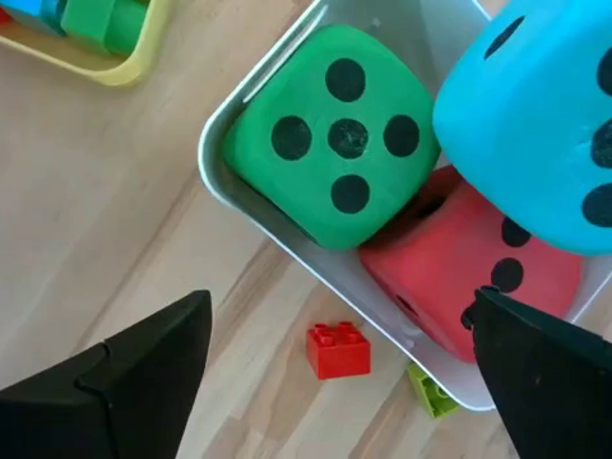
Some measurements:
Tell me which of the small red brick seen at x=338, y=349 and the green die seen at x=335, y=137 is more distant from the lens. The small red brick.
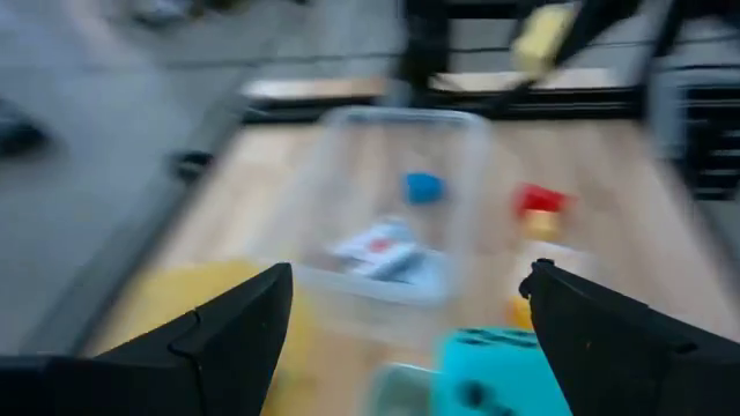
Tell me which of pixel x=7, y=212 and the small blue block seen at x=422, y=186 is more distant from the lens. Pixel x=7, y=212.
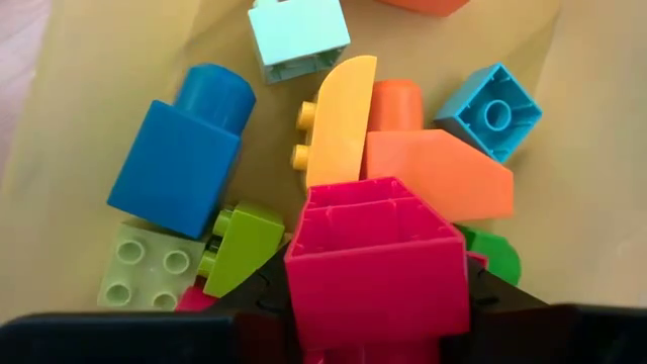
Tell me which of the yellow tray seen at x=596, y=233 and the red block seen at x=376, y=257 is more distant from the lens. The yellow tray.
